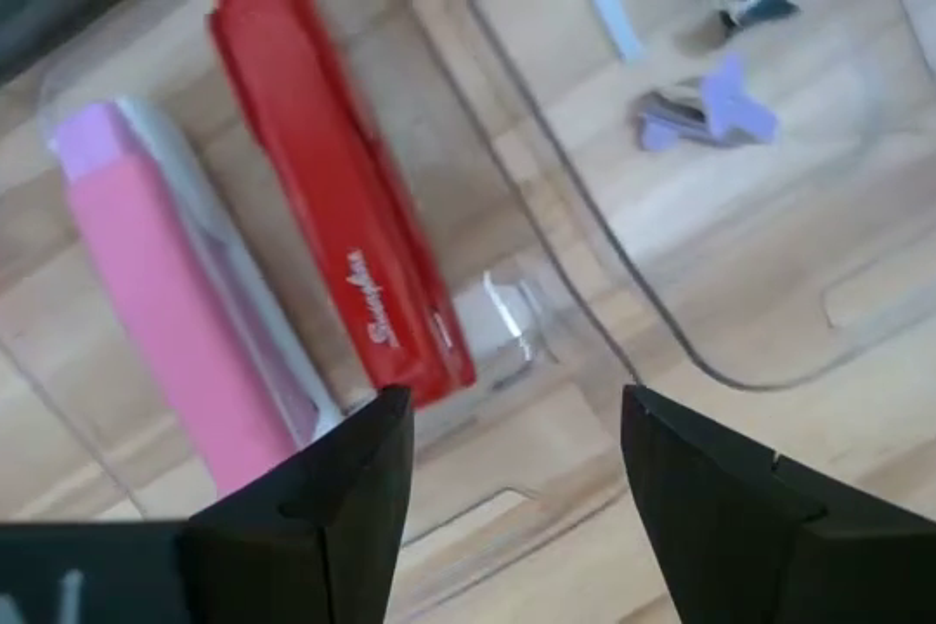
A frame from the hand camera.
Question: Shifting my gaze from the red stapler seen at (345, 260) to the pink stapler seen at (172, 312) in this shot, do my eyes move right or left?
Answer: left

Question: For someone facing the camera, would it be right to tell them the red stapler seen at (345, 260) is on their left compared to the pink stapler seen at (172, 312)?
Answer: yes

